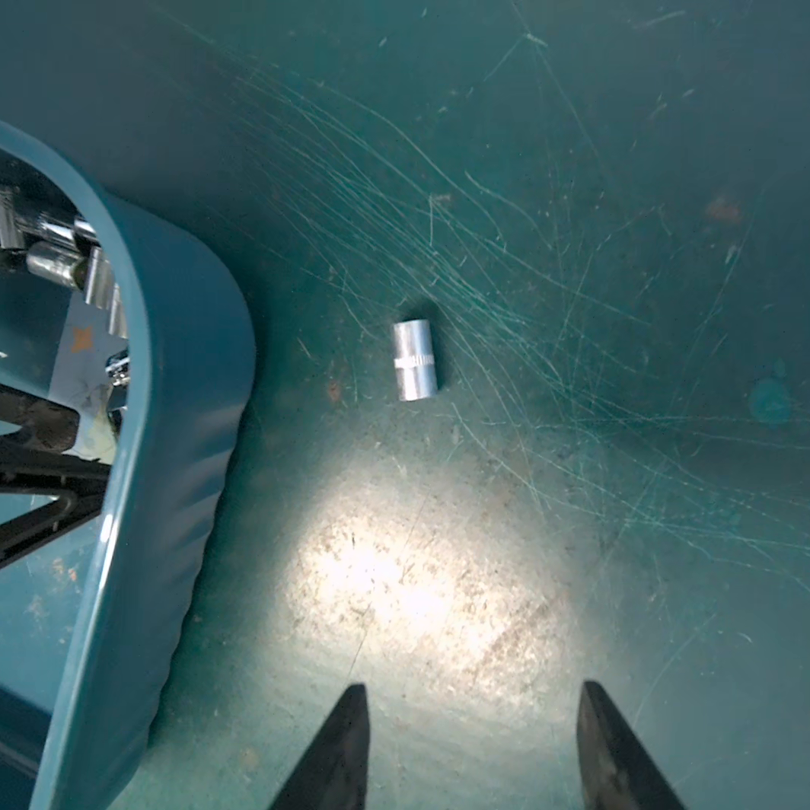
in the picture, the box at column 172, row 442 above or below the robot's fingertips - Above.
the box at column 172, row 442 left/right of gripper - Left.
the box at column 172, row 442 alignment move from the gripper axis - Left: 0.077 m; up: 0.027 m.
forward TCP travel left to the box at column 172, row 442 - 0.059 m.
